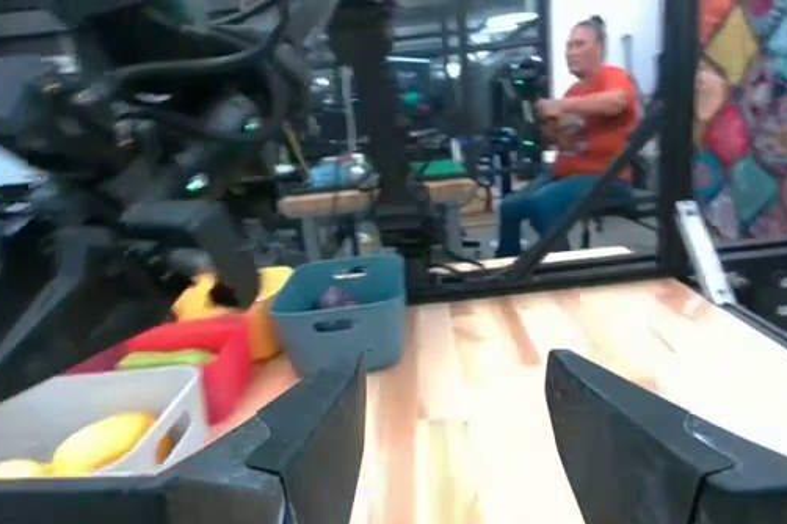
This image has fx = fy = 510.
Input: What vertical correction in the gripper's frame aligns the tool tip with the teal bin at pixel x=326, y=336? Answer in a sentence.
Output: Shift 16.9 cm down.
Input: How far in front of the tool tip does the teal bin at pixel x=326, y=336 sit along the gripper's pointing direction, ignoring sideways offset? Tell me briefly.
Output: Around 37.4 cm forward.
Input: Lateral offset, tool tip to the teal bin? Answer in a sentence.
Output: I'd say 9.6 cm to the left.
